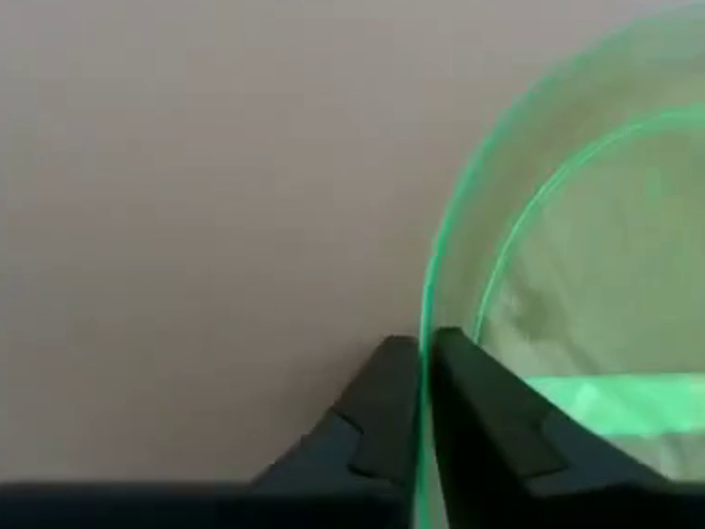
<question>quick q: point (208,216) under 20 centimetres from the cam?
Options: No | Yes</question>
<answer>Yes</answer>
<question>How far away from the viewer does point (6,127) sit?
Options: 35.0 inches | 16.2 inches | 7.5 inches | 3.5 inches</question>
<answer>3.5 inches</answer>
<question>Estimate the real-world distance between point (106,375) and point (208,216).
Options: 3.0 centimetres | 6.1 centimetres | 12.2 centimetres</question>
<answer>3.0 centimetres</answer>
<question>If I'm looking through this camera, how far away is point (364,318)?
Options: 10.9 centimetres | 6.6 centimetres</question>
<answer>10.9 centimetres</answer>
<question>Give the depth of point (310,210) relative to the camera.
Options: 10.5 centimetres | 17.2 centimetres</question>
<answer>10.5 centimetres</answer>
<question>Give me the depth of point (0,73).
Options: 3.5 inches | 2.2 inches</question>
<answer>3.5 inches</answer>
